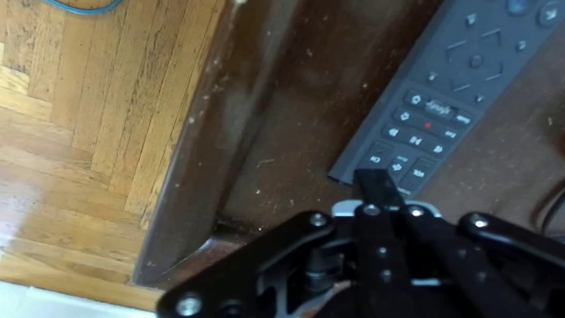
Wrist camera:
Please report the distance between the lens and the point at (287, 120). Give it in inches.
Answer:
It's roughly 7.4 in from the lens.
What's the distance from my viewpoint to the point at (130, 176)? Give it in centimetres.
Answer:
The camera is 101.7 cm from the point at (130, 176).
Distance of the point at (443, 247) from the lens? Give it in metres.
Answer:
Approximately 0.098 m.
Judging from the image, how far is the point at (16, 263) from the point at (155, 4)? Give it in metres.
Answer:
It's about 0.914 m.
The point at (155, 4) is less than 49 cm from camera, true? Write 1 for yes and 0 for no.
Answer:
0
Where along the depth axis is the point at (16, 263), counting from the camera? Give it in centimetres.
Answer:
Maybe 118.0 cm.
